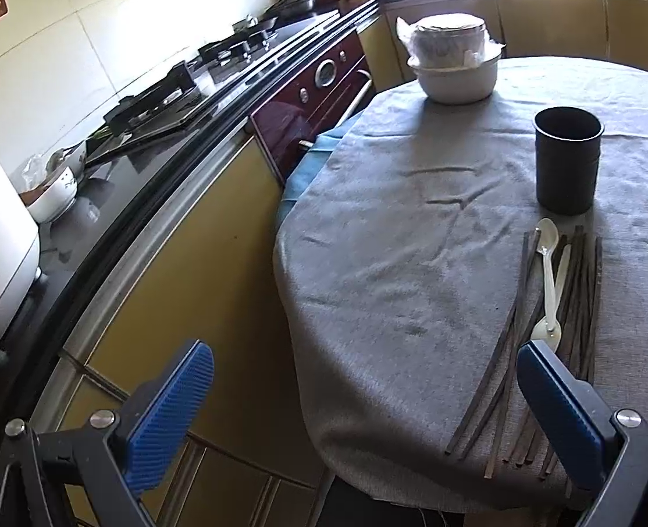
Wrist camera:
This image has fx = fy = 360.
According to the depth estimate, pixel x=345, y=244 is 0.441 meters from the camera.
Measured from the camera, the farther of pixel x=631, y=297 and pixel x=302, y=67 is pixel x=302, y=67.
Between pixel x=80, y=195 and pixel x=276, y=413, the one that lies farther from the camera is pixel x=276, y=413.
